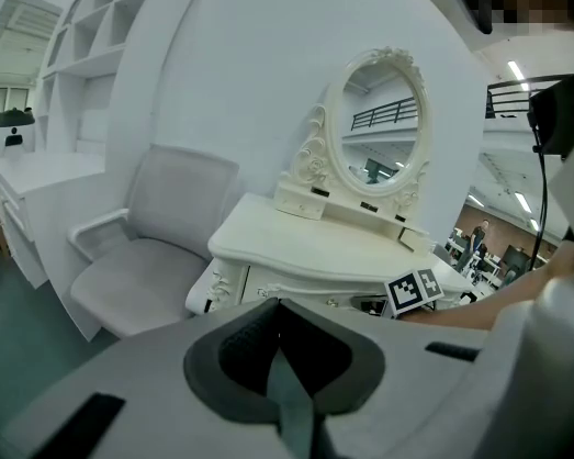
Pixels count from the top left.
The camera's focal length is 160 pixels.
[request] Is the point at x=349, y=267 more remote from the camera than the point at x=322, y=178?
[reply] no
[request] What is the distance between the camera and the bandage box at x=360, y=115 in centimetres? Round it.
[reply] not visible
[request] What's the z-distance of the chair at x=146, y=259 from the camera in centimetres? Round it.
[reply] 57 centimeters
